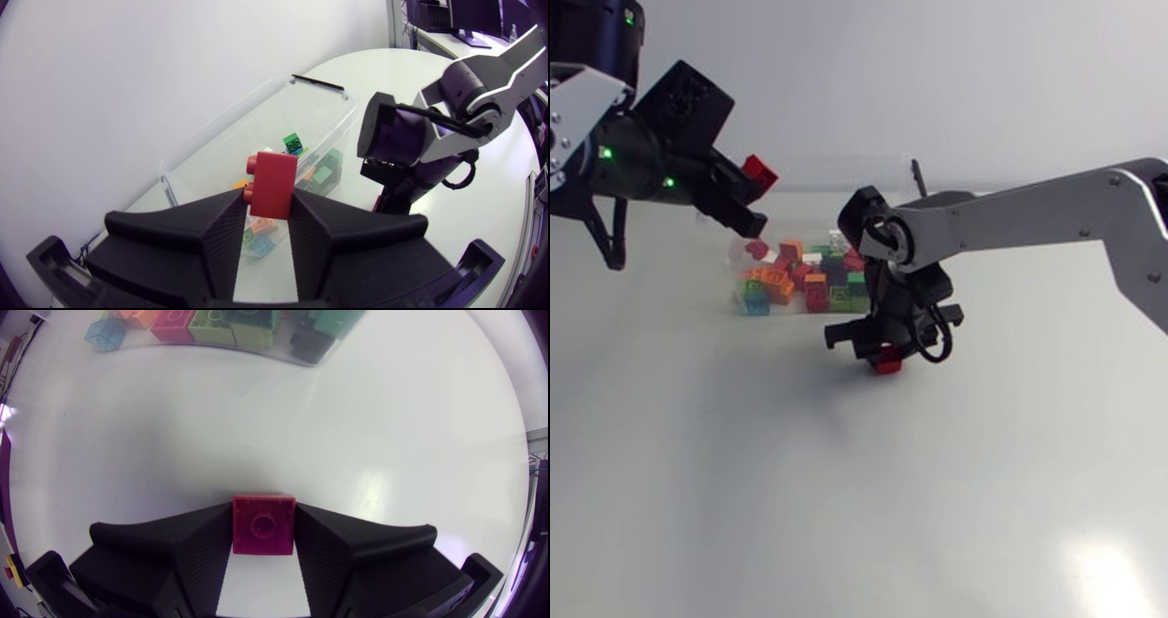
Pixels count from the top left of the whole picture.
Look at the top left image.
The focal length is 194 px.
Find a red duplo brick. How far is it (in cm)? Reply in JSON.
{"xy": [274, 181], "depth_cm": 9.1}
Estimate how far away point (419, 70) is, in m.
0.526
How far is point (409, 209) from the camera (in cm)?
19.7
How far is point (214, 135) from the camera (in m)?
0.324
